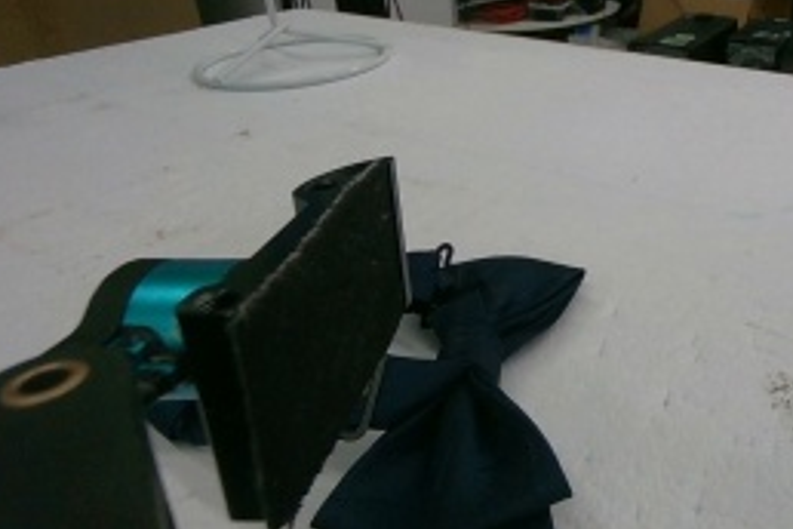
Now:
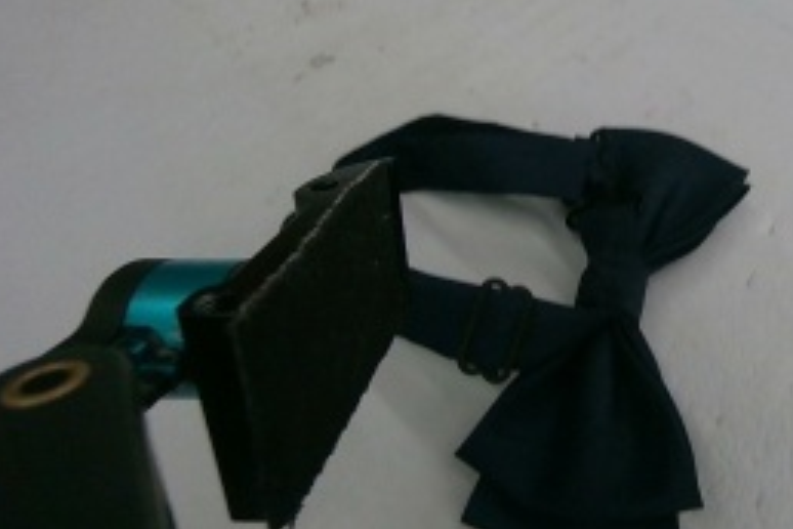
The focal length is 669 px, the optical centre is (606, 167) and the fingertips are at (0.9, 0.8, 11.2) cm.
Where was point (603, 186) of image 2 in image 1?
[453, 288]
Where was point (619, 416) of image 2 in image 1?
[481, 450]
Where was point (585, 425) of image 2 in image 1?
[448, 460]
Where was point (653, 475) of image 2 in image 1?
[517, 485]
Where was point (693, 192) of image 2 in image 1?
[536, 287]
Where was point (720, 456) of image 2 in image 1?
[594, 486]
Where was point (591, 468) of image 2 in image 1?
[456, 492]
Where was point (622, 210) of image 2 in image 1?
[469, 297]
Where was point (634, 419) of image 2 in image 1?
[497, 447]
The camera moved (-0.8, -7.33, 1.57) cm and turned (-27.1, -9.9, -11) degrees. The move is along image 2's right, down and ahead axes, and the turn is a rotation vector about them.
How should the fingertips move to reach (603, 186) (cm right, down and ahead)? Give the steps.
In image 1: (453, 288)
Lens distortion: small
With the camera's turn undone = (453, 288) rotated by (27.1, 9.9, 11) degrees = (580, -55)
Shift in y = -55 − 186 = -241 px
Pixels from centre = -55 − 167 = -222 px
Depth = (focal length × move down − pixels from centre × move ahead) / shift = (669 × (-7.33) − (-222) × 1.57) / (-241) = (-4903.77 − (-348.54)) / (-241) = -4555.23 / (-241) = 18.9 cm
Right of the camera = (x − centre x) × depth / focal length = (603 − 606) × 18.9 / 669 = -0.1 cm
Down from the camera = (y − centre y) × depth / focal length = (186 − 167) × 18.9 / 669 = 0.5 cm
Offset = (right, down, depth) − fingertips = (-0.1, 0.5, 18.9) − (0.9, 0.8, 11.2) = (-1.0, -0.3, 7.7) cm
Between the fingers? no
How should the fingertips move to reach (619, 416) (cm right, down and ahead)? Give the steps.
In image 1: (481, 450)
Lens distortion: small
With the camera's turn undone = (481, 450) rotated by (27.1, 9.9, 11) degrees = (586, 102)
Shift in y = 102 − 416 = -314 px
Pixels from centre = 102 − 167 = -65 px
Depth = (focal length × move down − pixels from centre × move ahead) / shift = (669 × (-7.33) − (-65) × 1.57) / (-314) = (-4903.77 − (-102.05)) / (-314) = -4801.72 / (-314) = 15.3 cm
Right of the camera = (x − centre x) × depth / focal length = (619 − 606) × 15.3 / 669 = 0.3 cm
Down from the camera = (y − centre y) × depth / focal length = (416 − 167) × 15.3 / 669 = 5.7 cm
Offset = (right, down, depth) − fingertips = (0.3, 5.7, 15.3) − (0.9, 0.8, 11.2) = (-0.6, 4.9, 4.1) cm
Between the fingers? no
